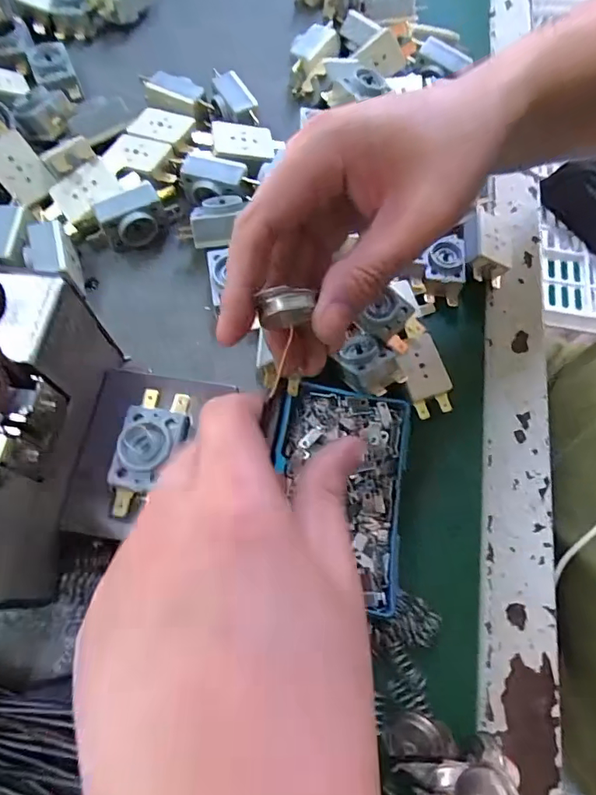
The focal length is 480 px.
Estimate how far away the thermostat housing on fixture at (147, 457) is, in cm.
22.1
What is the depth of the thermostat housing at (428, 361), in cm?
28.7
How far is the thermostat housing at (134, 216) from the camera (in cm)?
28.6
